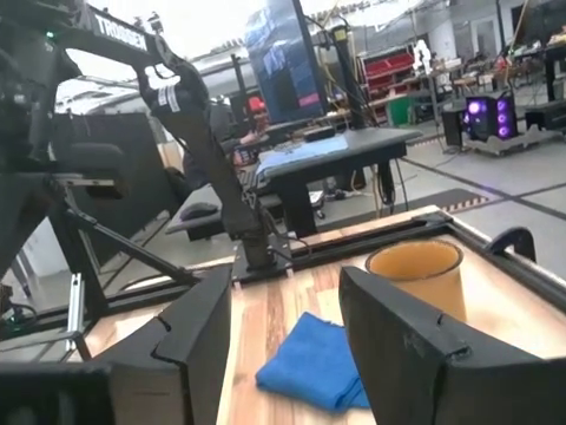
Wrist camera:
the blue cloth at column 309, row 373 left-right relation to gripper = right
gripper advance to level with the blue cloth at column 309, row 373 = 25.7 centimeters
wrist cam up-down from the tool axis to the blue cloth at column 309, row 373 = 27.5 centimeters down
